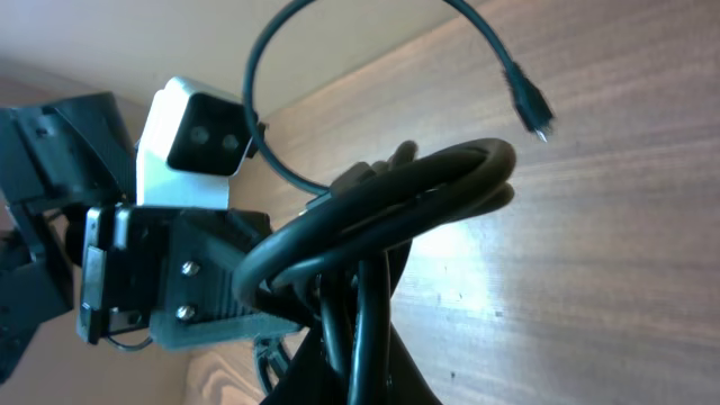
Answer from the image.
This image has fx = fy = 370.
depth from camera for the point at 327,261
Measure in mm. Looks like 67 millimeters.
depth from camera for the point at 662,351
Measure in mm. Looks like 271 millimeters.
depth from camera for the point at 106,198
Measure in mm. Looks like 224 millimeters.
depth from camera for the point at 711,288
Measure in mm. Looks like 259 millimeters.
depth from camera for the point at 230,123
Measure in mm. Looks like 190 millimeters.
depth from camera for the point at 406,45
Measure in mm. Looks like 566 millimeters.
